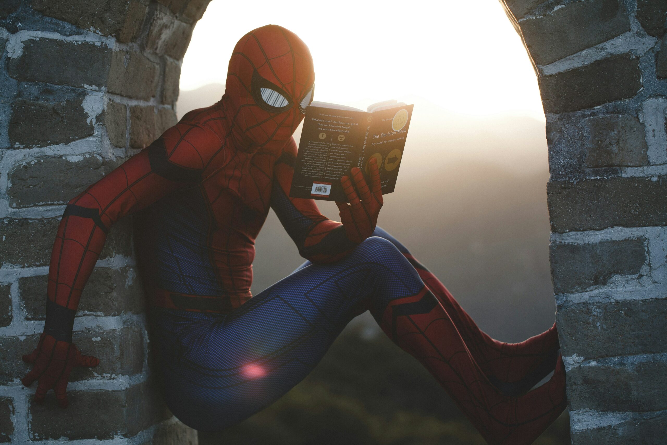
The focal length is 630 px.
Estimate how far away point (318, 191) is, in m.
1.228
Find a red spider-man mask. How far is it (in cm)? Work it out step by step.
Location: (268, 87)
Opposite edges: (256, 148), (279, 26)
Apparent size = √((279 - 256)² + (148 - 26)²) = 124 px
Physical size ≈ 24.1 cm
Distance = focal length · physical size / apparent size = 630 · 24.1 / 124 = 122.4 cm
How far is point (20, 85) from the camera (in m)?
1.190
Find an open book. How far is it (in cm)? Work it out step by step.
Location: (348, 147)
Opposite edges: (292, 179), (411, 115)
Apparent size = √((411 - 292)² + (179 - 115)²) = 135 px
Physical size ≈ 26.0 cm
Distance = focal length · physical size / apparent size = 630 · 26.0 / 135 = 121.3 cm
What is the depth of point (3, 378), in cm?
120.0
